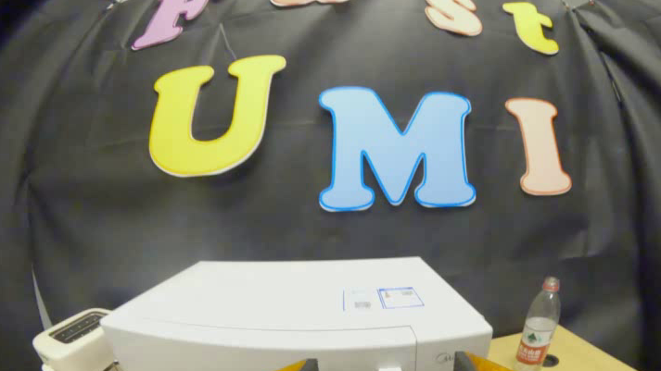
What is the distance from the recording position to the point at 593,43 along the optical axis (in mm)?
678

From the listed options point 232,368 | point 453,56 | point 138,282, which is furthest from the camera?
point 453,56

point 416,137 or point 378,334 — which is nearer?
point 378,334

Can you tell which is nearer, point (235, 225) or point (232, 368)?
point (232, 368)

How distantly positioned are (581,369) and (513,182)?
0.528m

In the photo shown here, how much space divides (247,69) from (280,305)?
2.037 feet

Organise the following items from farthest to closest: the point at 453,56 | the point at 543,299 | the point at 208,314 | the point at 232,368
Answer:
the point at 453,56 → the point at 543,299 → the point at 208,314 → the point at 232,368

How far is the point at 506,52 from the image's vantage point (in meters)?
0.687

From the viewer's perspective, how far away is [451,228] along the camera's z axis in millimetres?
609

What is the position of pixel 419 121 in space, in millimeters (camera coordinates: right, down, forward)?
(197, -171, 646)

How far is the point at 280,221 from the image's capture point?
0.608 m

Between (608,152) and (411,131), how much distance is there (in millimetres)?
659

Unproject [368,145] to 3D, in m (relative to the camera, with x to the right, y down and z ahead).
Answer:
(0.080, -0.100, 0.638)

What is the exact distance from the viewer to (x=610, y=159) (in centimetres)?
60.5

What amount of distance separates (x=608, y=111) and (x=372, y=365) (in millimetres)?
1092

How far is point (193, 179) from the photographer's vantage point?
0.610 m

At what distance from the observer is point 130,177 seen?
1.954ft

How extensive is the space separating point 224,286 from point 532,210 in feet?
2.273

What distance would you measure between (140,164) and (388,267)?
61.2cm

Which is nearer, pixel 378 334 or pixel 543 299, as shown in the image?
pixel 378 334

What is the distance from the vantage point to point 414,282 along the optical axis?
0.358 metres

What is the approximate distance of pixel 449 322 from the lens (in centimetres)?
23.3

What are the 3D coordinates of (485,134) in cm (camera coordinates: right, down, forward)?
(36.5, -15.2, 63.9)
